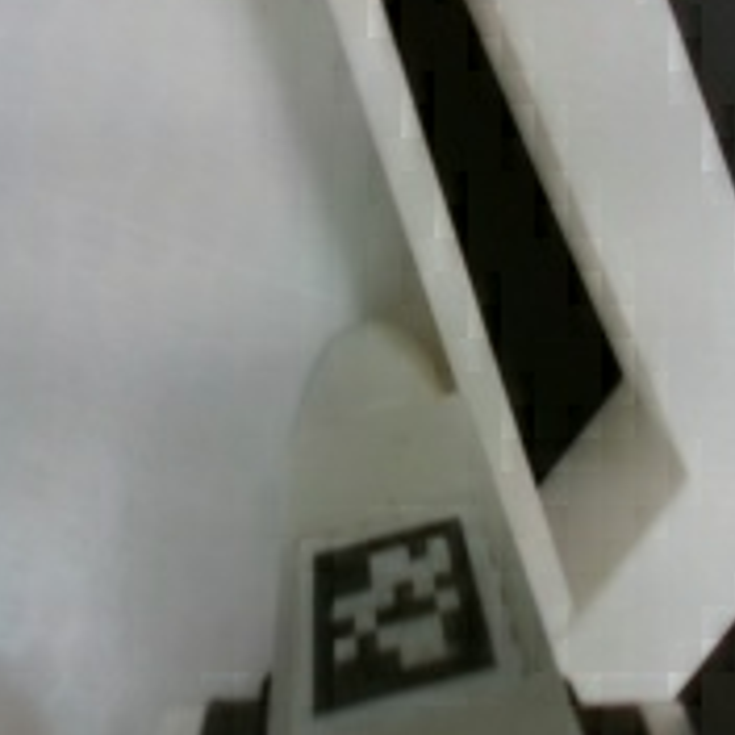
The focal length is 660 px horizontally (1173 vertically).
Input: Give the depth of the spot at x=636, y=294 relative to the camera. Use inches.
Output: 4.3 inches.
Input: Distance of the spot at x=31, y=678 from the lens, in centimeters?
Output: 14.5 centimeters.
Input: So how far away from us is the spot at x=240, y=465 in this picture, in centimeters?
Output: 13.8 centimeters.
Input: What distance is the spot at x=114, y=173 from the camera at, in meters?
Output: 0.127 meters.
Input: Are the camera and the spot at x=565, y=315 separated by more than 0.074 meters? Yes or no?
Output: Yes.
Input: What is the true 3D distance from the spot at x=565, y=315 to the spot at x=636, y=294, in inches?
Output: 1.1 inches.
